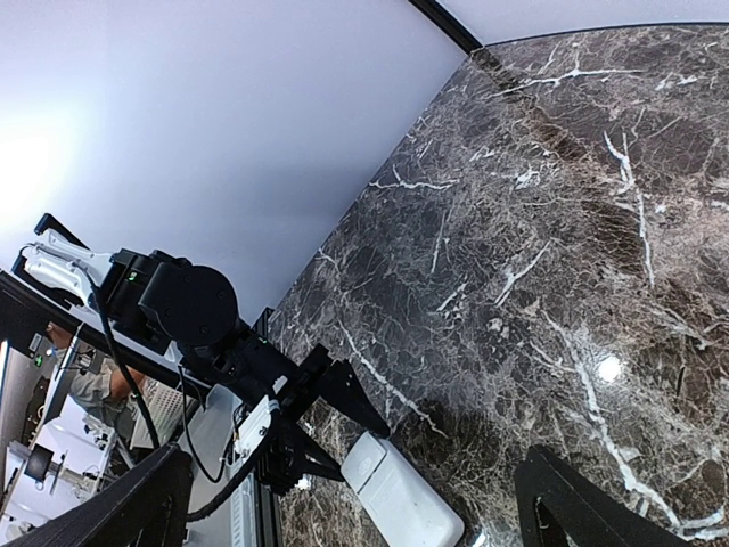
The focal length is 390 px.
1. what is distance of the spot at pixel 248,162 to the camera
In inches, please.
Maybe 27.9 inches.
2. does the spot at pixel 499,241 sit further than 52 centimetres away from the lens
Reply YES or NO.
NO
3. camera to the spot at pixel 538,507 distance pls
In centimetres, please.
Its depth is about 8.0 centimetres.
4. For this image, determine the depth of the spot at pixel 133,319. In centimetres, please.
Close to 29.8 centimetres.
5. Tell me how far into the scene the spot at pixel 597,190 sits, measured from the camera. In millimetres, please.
I'd say 274 millimetres.
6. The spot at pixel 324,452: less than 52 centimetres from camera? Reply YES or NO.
YES
